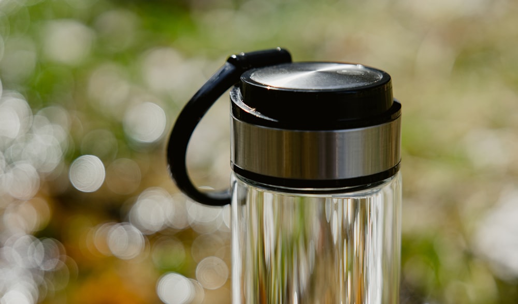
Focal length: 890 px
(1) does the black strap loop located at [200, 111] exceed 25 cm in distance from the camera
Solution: yes
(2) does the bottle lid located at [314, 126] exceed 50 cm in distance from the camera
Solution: no
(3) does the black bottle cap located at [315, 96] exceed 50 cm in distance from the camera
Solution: no
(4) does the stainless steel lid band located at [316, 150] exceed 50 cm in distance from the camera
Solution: no
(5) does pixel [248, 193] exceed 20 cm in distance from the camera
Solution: yes
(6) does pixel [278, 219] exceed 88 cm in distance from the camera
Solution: no
